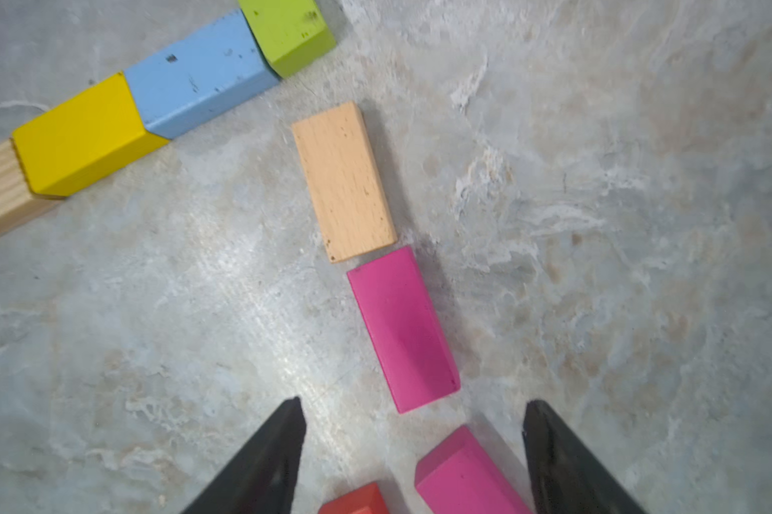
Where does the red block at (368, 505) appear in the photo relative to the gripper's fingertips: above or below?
below

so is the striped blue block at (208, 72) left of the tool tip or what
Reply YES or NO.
YES

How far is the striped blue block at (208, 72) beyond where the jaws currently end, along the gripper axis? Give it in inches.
3.9 inches

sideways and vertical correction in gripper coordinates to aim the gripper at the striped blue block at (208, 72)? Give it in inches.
3.7 inches to the left and 3.1 inches up

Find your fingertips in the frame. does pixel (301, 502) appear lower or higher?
lower

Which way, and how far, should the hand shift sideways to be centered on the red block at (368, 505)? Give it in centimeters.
2.2 centimeters to the left

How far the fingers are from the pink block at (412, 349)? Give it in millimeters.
47 millimeters

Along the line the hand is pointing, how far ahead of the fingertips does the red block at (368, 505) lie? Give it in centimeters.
1.5 centimeters

